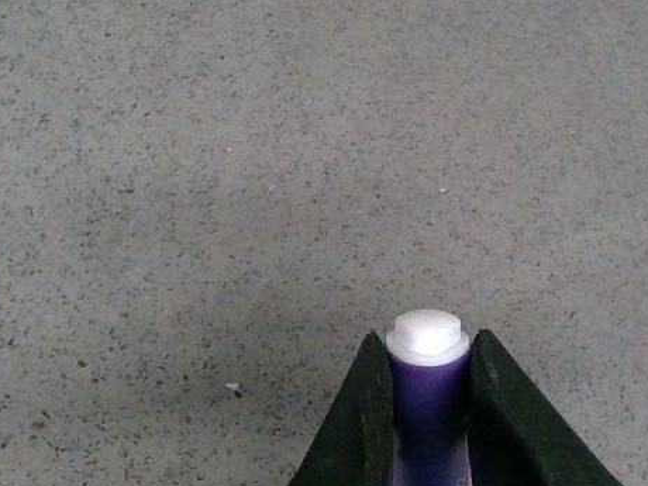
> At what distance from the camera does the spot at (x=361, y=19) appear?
Around 13.5 inches.
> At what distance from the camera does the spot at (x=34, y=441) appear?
Around 8.8 inches.
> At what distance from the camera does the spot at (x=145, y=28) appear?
Around 12.1 inches.
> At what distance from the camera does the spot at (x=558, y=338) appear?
Around 11.2 inches.
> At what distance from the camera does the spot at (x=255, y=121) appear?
Around 11.8 inches.
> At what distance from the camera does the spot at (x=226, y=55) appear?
Around 12.3 inches.
